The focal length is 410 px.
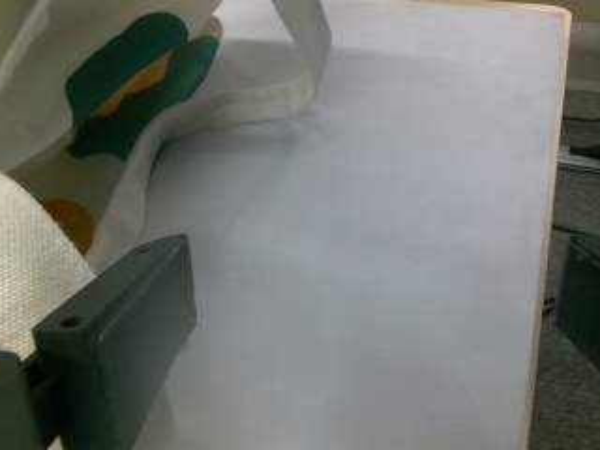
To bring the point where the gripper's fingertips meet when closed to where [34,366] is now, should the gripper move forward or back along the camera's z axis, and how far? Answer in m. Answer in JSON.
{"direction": "back", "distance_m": 0.049}

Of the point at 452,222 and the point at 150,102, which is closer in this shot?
the point at 452,222

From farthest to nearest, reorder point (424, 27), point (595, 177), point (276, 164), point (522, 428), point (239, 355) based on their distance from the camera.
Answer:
1. point (595, 177)
2. point (424, 27)
3. point (276, 164)
4. point (239, 355)
5. point (522, 428)

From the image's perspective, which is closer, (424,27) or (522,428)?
(522,428)

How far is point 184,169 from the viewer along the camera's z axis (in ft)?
0.84

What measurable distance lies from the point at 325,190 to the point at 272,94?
90 millimetres

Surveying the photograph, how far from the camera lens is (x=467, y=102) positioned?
26.3cm

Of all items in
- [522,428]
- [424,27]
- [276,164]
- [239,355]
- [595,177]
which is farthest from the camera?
[595,177]

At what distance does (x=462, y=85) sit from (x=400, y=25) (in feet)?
0.38

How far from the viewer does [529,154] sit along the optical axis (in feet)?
0.73

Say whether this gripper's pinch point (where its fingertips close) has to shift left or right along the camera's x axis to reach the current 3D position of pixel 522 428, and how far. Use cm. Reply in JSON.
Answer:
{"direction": "right", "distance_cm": 5.7}

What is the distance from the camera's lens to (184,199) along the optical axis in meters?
0.24

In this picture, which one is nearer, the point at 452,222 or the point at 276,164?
the point at 452,222

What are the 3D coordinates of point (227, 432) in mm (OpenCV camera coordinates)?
(-26, 75, 150)

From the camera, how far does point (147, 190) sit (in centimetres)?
24.8

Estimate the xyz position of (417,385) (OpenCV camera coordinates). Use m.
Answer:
(0.044, 0.060, 0.149)

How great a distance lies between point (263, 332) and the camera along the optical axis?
0.572 feet

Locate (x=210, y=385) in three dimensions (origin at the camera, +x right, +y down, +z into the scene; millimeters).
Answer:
(-34, 63, 163)

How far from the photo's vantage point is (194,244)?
0.21 meters

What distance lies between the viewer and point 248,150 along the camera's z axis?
26.0cm

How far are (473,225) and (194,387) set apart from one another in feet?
0.47

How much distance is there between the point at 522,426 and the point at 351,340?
68mm

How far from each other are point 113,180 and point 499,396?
222 mm

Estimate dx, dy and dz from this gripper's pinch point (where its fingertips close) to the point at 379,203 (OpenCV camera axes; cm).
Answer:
(2.3, -1.8, 10.2)

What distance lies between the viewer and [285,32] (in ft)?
1.22

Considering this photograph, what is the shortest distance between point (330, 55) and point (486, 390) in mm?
279

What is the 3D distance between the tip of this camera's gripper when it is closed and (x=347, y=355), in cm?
6.8
